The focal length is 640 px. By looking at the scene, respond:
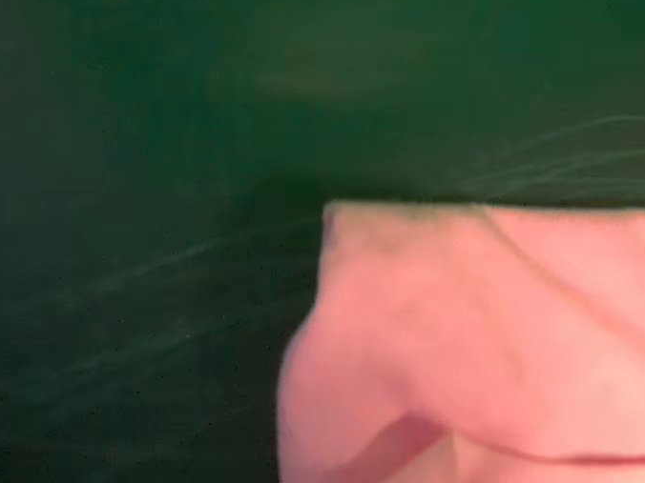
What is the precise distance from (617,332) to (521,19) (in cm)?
8.1

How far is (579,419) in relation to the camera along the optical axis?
145 mm

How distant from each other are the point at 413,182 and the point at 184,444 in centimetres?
6.9

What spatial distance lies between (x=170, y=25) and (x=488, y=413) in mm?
105

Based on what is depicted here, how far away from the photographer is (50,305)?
142 mm

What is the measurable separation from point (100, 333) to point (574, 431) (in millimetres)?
103

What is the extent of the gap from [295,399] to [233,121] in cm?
5.7

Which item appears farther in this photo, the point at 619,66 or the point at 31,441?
the point at 619,66

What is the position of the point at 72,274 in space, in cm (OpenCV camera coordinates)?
(-4.4, 0.6, 14.3)

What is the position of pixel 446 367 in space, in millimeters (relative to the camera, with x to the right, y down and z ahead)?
(28, 27, 143)

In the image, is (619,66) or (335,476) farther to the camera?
(619,66)

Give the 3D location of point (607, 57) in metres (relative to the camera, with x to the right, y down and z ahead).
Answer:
(0.077, -0.048, 0.162)

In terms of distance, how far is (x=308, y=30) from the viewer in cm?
15.4

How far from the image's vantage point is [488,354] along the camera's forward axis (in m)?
0.144

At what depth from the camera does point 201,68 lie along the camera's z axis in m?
0.151

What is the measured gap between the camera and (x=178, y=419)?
14.1 centimetres

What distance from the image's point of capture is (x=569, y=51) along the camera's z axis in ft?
0.527

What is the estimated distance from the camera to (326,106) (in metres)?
0.152

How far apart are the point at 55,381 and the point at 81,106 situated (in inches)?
1.97

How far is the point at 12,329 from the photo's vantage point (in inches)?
5.53
